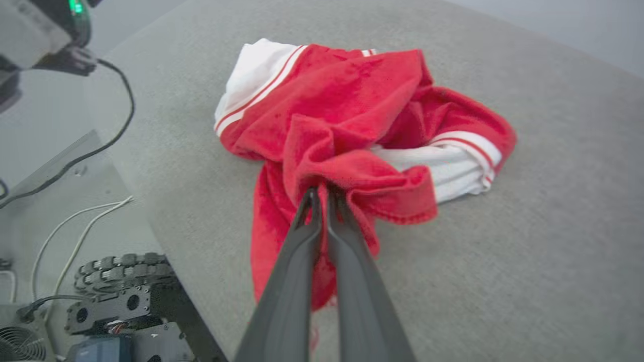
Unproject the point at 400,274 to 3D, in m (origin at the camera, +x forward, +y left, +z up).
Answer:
(0.183, -0.060, -0.072)

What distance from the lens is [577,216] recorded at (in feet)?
0.589

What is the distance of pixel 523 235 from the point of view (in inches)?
7.04

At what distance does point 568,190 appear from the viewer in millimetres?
189

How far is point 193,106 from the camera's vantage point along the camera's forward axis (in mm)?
291

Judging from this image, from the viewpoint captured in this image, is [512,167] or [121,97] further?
[121,97]

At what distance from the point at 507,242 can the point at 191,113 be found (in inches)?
13.19

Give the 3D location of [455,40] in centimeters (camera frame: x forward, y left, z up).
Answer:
(28.6, -16.0, 16.4)

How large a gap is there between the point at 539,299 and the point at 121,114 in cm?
47.5

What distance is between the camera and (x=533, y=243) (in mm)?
176

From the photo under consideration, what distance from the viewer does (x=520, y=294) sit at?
164mm

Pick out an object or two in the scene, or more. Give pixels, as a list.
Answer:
- cable chain [121, 269]

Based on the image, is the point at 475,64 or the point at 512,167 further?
the point at 475,64

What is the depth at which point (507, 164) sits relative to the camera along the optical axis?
0.673 feet

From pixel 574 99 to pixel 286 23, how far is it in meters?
0.345

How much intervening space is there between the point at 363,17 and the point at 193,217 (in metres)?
0.324

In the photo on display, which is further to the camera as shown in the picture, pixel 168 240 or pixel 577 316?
pixel 168 240

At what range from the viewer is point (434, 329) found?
16.6cm
